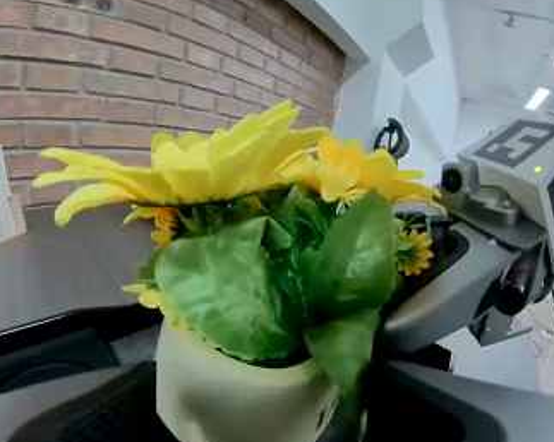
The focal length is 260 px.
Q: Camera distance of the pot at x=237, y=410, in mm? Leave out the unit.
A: 67
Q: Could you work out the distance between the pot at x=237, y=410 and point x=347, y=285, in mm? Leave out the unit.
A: 51
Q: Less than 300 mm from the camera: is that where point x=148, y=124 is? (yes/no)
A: No.
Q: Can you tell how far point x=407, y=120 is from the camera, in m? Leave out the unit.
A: 2.283
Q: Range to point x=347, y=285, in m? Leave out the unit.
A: 0.074
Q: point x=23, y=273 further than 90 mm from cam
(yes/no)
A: Yes.
